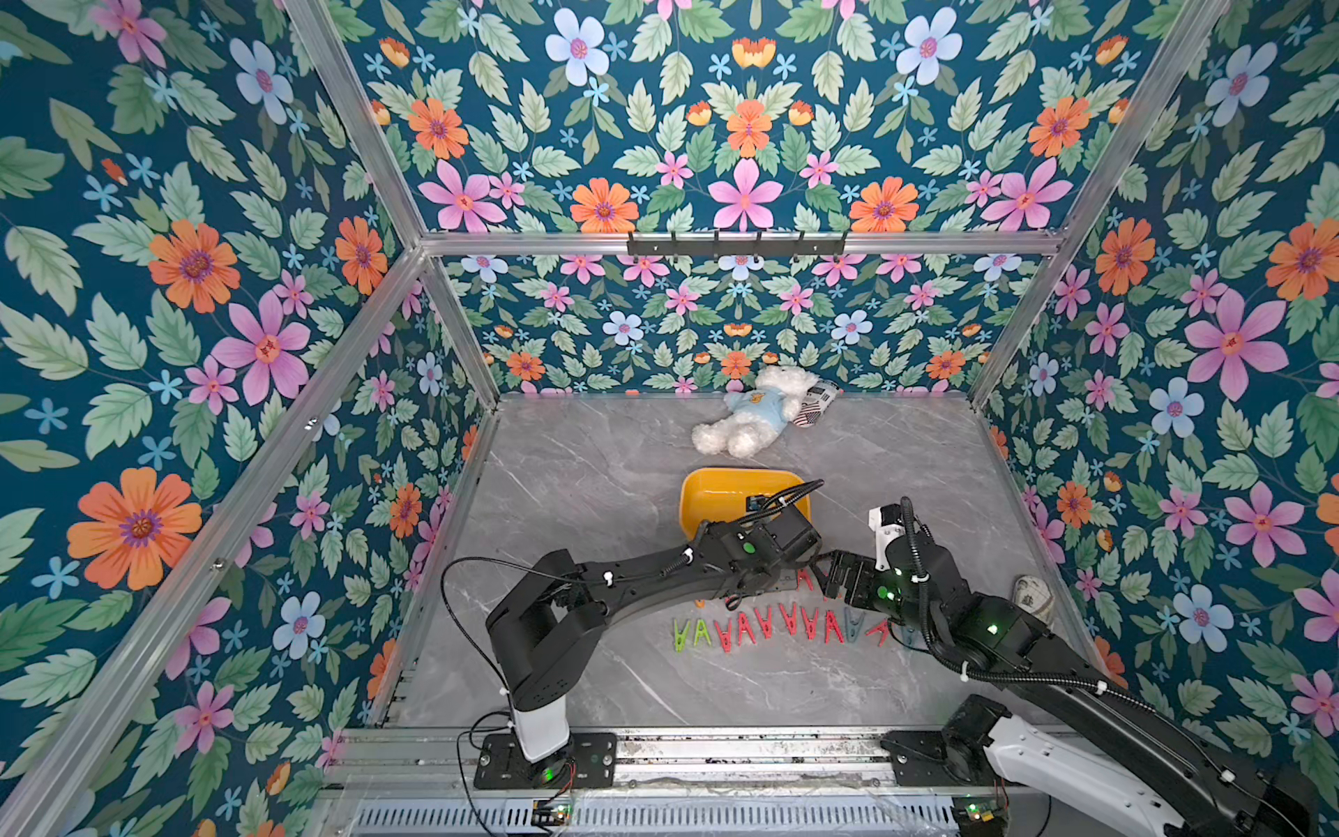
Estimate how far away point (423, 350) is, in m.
1.006
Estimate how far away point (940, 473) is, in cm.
109.2
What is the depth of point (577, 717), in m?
0.791
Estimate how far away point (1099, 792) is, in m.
0.528
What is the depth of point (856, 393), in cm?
126.1
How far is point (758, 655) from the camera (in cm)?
85.3
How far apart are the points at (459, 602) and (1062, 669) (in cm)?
89.7
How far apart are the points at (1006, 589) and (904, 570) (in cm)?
50.0
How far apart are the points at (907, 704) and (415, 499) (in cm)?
94.4
